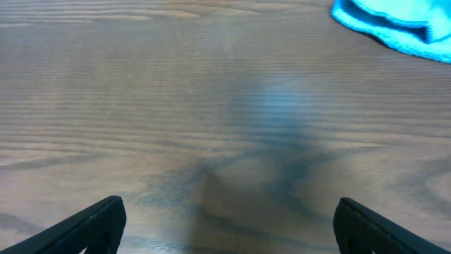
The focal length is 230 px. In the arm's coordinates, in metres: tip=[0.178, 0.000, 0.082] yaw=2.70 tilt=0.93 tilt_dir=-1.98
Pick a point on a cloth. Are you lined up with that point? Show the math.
Cloth: pixel (409, 23)
Where the gripper would land if lowered vertically: (230, 225)
Gap right in the picture: about 0.198 m
Gap up in the picture: about 0.203 m
Picture right, in the arm's axes = (cos(yaw), sin(yaw)) = (cos(2.70), sin(2.70)) = (-0.904, 0.427)
Picture up, in the arm's axes = (-sin(yaw), cos(yaw)) = (-0.427, -0.904)
Move = gap right * picture right + gap up * picture up = 0.198 * (-0.904, 0.427) + 0.203 * (-0.427, -0.904) = (-0.266, -0.099) m
New position = tip + move = (0.178, 0.000) + (-0.266, -0.099) = (-0.088, -0.099) m
Length of the move = sqrt((-0.266)^2 + (-0.099)^2) = 0.284 m
Lined up (within 0.02 m)? 0.284 >= 0.02, so no
